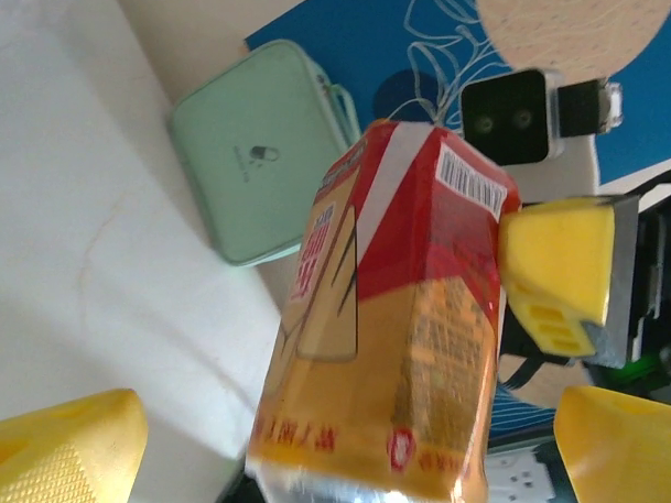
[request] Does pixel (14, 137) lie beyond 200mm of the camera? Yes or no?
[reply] Yes
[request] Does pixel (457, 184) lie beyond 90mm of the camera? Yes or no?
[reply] Yes
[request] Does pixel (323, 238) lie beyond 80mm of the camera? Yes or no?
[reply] Yes
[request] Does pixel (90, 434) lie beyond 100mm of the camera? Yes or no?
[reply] No
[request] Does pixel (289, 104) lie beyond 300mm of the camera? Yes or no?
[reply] Yes
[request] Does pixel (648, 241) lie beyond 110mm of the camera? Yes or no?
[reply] Yes
